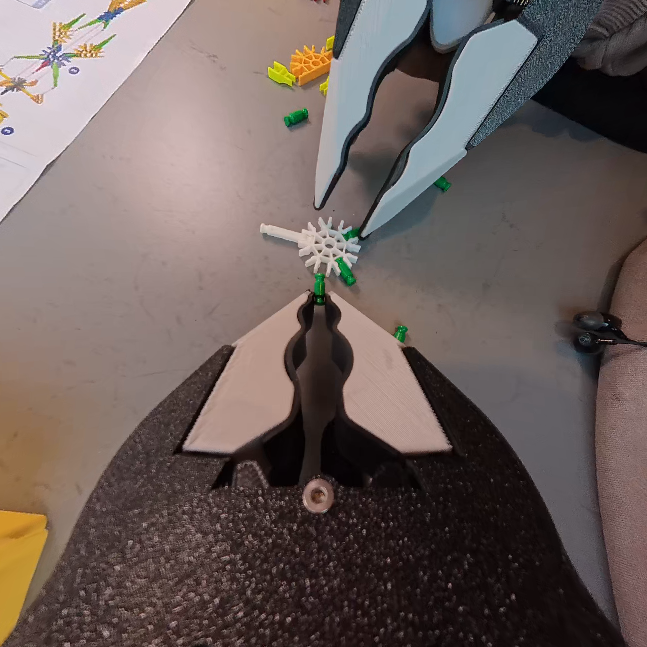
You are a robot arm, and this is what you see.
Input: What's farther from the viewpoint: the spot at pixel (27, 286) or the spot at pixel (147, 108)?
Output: The spot at pixel (147, 108)
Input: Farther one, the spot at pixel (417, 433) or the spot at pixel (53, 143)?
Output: The spot at pixel (53, 143)
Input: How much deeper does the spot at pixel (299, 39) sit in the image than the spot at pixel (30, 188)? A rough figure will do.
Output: Approx. 2 inches
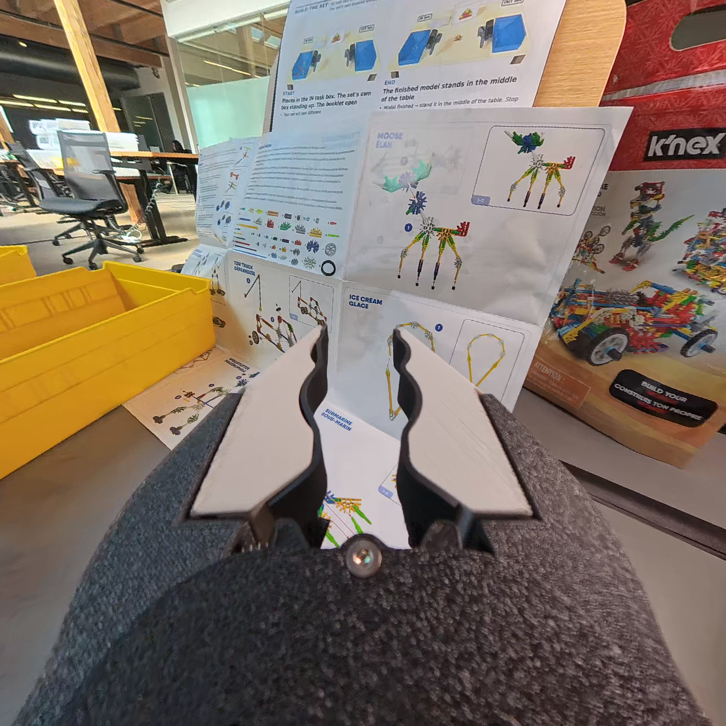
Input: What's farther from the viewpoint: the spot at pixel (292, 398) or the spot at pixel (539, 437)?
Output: The spot at pixel (539, 437)
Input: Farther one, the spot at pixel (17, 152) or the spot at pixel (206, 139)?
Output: The spot at pixel (206, 139)
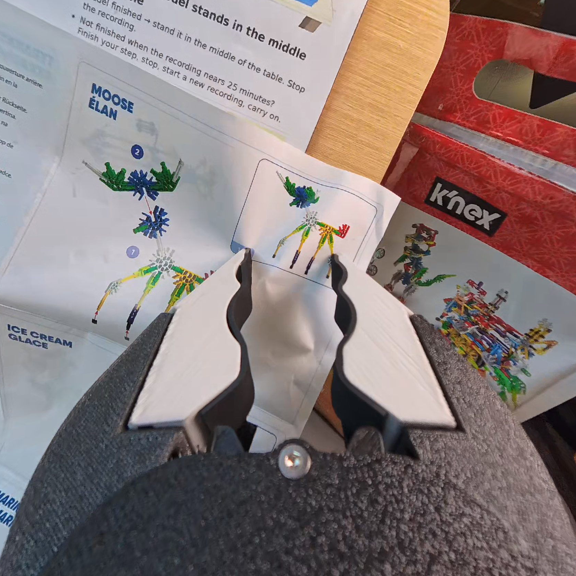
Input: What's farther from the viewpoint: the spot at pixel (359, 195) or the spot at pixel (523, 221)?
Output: The spot at pixel (523, 221)
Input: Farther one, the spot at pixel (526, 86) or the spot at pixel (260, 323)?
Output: The spot at pixel (526, 86)
